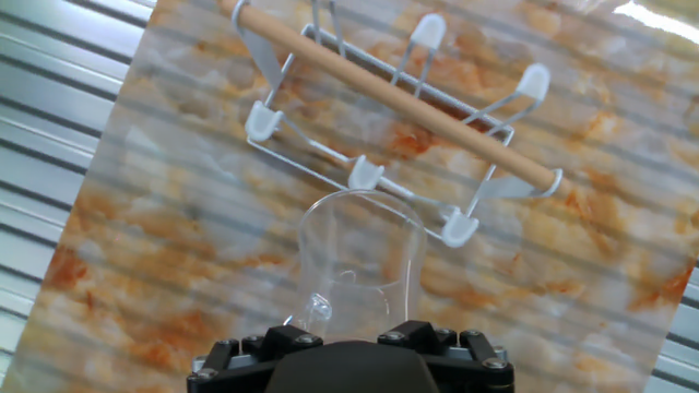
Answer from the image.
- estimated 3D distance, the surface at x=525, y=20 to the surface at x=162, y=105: 38.2 centimetres
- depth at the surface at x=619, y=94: 51.1 centimetres
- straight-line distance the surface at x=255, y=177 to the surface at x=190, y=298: 13.9 centimetres
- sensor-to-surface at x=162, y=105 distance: 50.2 centimetres
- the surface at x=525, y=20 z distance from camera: 50.9 centimetres
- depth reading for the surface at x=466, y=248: 50.7 centimetres
